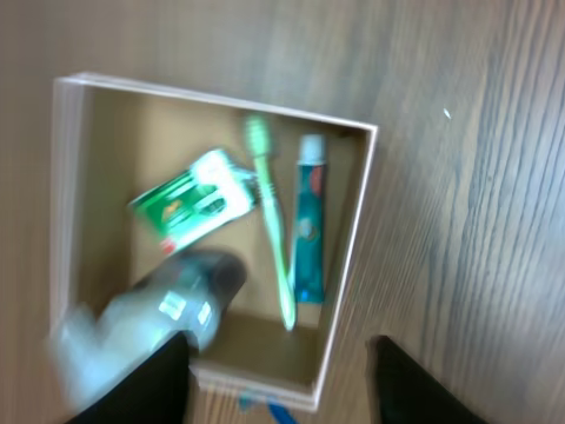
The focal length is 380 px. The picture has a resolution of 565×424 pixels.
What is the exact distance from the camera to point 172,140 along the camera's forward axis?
336 millimetres

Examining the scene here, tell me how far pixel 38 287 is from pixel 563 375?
0.506 meters

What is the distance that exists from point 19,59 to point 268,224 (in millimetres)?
267

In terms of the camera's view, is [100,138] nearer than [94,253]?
Yes

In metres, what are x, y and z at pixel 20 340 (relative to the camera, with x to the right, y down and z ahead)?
(-0.278, 0.137, 0.404)

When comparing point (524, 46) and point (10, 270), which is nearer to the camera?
point (524, 46)

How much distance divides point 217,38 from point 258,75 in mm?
46

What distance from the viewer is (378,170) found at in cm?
31.9

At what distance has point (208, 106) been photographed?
32.6 centimetres

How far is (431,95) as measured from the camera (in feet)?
0.988

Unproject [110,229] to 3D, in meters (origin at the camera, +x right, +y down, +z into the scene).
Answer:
(-0.137, 0.014, 0.304)

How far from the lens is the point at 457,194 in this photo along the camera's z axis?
31.4cm

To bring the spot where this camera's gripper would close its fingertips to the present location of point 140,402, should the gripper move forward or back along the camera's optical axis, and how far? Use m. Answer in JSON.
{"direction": "back", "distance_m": 0.034}

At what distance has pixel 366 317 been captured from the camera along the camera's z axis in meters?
0.347

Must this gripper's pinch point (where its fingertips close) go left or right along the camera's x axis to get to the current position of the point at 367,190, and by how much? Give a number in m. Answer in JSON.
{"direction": "right", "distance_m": 0.072}

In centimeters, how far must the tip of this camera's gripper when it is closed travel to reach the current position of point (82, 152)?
21.5

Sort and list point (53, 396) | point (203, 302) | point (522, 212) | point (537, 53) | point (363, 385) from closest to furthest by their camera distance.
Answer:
1. point (203, 302)
2. point (537, 53)
3. point (522, 212)
4. point (363, 385)
5. point (53, 396)

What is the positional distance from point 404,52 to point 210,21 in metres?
0.158

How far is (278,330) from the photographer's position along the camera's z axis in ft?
1.120

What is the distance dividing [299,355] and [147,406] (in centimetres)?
26.0

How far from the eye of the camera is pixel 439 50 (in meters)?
0.294

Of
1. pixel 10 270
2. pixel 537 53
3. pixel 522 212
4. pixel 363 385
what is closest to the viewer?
pixel 537 53

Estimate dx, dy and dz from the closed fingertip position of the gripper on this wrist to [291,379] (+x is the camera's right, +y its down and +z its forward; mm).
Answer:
(6, 85, 174)

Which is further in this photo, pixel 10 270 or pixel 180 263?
pixel 10 270

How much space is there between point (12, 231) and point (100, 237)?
0.508ft

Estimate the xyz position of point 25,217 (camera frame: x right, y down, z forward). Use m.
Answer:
(-0.251, 0.005, 0.372)

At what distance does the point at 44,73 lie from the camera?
13.38 inches
